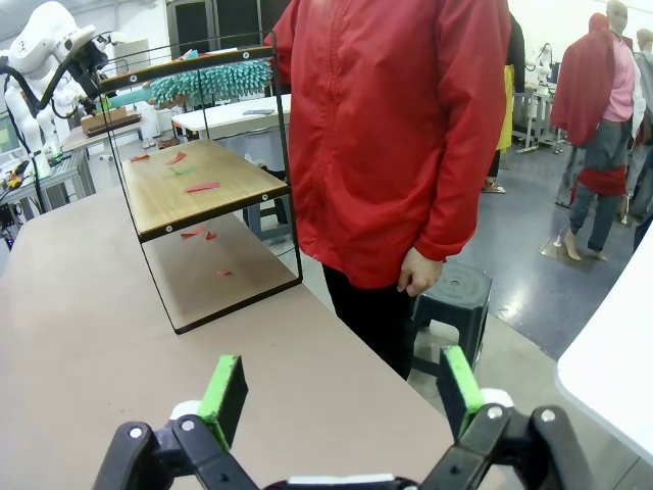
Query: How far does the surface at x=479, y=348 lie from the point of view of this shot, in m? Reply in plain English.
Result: About 1.38m from the camera.
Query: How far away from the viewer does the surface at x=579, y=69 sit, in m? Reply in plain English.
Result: Close to 1.48m.
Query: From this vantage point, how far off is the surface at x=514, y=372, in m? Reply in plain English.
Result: Its depth is about 1.38m.
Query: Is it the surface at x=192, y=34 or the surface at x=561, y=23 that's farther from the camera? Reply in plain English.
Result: The surface at x=192, y=34 lies farther out.
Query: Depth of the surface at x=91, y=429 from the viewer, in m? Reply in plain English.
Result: It's roughly 0.34m from the lens.
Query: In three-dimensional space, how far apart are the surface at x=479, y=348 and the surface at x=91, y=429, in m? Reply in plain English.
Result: Straight line: 1.39m.
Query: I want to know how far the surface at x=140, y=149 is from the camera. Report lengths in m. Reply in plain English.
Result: The surface at x=140, y=149 sits about 4.44m away.
